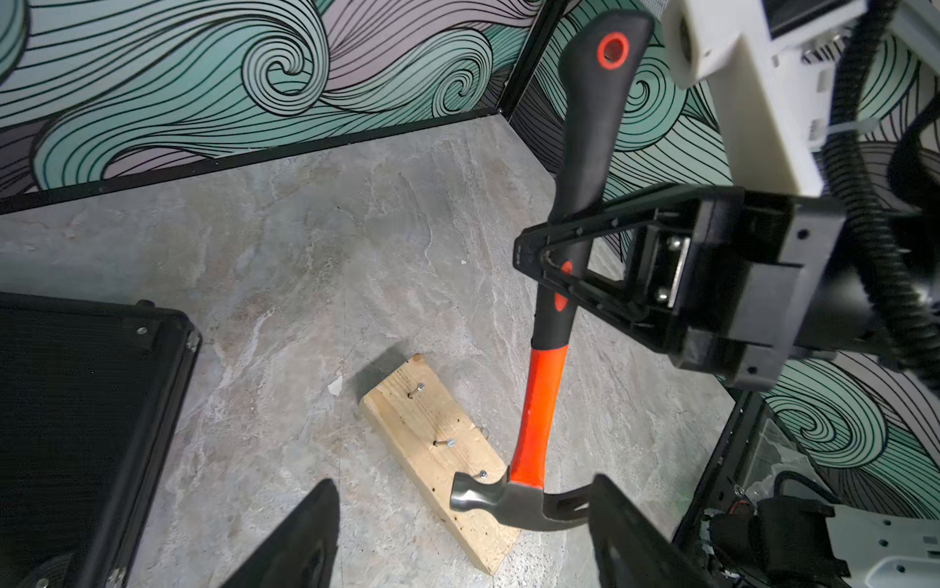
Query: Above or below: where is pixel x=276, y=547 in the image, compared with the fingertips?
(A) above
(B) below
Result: B
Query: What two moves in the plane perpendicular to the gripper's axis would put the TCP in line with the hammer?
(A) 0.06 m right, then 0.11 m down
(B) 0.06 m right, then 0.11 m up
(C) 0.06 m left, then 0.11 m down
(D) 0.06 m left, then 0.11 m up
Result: B
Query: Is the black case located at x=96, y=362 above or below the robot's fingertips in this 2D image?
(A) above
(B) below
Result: A
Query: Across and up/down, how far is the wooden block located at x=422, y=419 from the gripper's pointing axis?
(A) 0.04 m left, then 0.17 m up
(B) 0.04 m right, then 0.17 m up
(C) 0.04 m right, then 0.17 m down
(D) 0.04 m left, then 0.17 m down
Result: D
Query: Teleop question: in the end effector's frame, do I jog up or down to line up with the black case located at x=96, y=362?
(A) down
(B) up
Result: A
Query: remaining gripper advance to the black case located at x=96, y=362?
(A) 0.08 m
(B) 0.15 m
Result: B
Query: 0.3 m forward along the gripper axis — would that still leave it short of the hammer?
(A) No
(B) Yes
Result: A
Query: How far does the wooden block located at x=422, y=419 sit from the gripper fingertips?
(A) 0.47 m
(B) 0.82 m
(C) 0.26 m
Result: C
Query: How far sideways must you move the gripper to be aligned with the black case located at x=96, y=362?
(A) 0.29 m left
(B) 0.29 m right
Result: A
